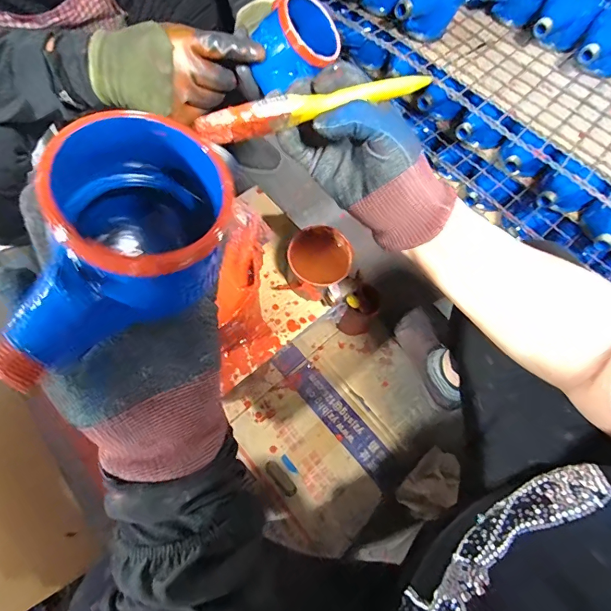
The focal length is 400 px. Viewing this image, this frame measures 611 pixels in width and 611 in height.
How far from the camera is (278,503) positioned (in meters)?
0.733

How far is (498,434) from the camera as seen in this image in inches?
17.58

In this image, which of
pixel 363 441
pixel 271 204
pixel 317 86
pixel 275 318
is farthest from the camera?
pixel 363 441

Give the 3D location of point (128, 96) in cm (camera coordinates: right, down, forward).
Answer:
(-19.7, -23.3, 43.0)

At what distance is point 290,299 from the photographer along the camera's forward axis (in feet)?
2.080

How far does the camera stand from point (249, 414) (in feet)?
2.556

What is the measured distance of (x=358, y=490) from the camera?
2.456ft

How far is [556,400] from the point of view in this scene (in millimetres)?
400

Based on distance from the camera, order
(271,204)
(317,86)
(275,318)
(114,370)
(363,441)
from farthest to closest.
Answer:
1. (363,441)
2. (271,204)
3. (275,318)
4. (317,86)
5. (114,370)

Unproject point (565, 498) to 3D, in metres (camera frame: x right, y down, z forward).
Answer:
(0.143, 0.106, 0.236)

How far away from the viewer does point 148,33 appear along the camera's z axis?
1.304ft

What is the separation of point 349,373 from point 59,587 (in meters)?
0.565

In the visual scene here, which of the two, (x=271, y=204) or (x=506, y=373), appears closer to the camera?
(x=506, y=373)

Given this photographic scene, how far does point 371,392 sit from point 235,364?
1.109 ft

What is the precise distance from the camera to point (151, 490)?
22.2 cm

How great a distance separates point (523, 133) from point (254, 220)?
43.2cm

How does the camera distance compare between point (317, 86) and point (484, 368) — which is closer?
point (317, 86)

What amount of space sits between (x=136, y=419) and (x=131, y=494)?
4.4cm

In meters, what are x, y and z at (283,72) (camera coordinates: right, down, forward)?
(-0.024, -0.254, 0.430)

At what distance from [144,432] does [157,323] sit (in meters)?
0.060

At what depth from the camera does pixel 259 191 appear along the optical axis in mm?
699

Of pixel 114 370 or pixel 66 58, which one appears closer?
pixel 114 370

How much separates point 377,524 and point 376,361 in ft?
0.966
